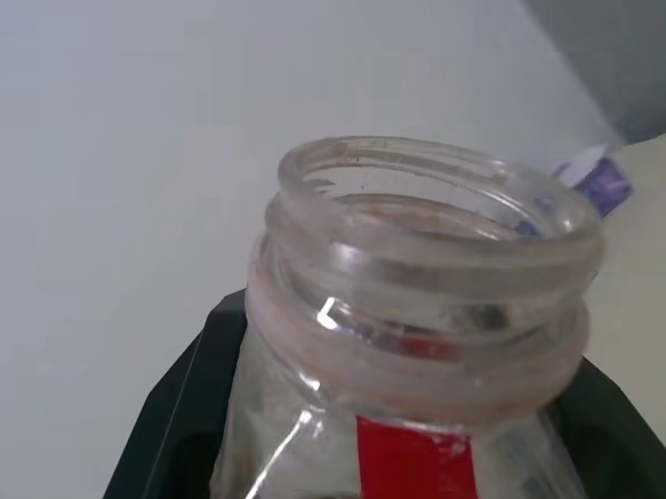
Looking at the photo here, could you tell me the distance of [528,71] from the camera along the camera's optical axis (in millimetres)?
785

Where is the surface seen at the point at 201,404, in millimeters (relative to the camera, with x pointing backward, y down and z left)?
(-63, 22, 19)

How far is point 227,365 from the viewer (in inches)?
2.68

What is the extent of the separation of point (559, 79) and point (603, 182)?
29.2 centimetres

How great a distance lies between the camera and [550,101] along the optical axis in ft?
2.612

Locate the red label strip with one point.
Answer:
[416, 475]

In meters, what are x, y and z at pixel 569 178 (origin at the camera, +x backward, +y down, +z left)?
(-0.625, -0.098, -0.327)

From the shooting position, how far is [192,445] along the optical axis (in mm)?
61

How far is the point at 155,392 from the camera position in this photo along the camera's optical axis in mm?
67

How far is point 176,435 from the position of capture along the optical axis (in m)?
0.060

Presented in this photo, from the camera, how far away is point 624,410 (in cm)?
6.9

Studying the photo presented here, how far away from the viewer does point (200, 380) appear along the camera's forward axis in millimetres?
67
